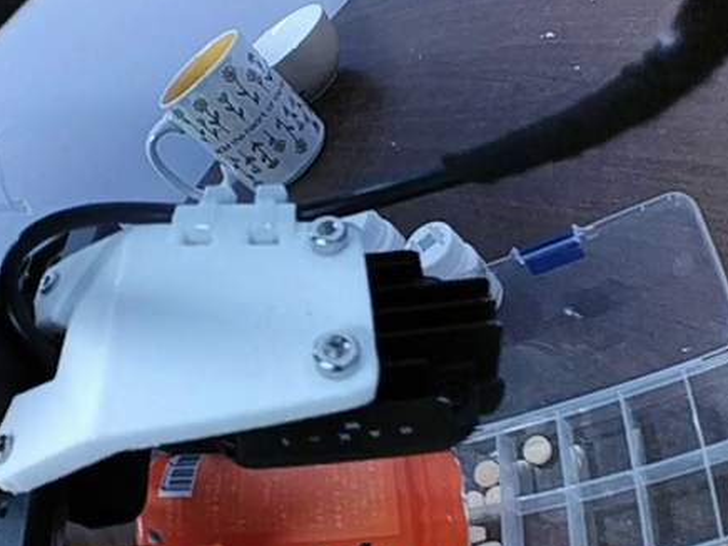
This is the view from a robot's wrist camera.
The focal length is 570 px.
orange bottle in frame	yes
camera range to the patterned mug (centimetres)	41.3
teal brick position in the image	not visible
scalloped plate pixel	no scalloped plate in this image
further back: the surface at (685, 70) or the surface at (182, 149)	surface at (182, 149)
